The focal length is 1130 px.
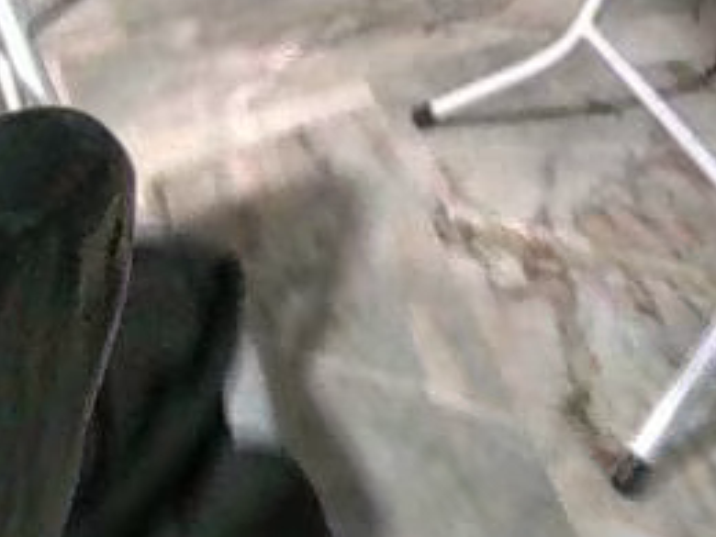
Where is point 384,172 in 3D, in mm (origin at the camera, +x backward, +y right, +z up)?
(-1370, 34, 119)

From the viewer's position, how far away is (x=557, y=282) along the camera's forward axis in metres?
1.201

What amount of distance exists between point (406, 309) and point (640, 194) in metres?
0.312

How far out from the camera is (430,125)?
1.417 meters

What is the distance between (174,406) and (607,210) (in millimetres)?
968

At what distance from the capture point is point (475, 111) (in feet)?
4.677

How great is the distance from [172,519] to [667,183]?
1047 millimetres

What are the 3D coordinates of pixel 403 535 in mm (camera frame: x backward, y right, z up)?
(-1024, 42, -238)

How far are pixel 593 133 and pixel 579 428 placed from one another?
438 millimetres

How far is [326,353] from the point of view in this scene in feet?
3.890

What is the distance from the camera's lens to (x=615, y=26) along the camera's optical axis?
1519 millimetres

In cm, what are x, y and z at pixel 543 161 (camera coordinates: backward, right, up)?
(-134.1, 22.9, 13.0)

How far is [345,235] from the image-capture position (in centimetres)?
130.3

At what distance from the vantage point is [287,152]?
4.675 feet

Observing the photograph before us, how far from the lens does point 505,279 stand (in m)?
1.217

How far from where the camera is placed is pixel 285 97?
59.55 inches
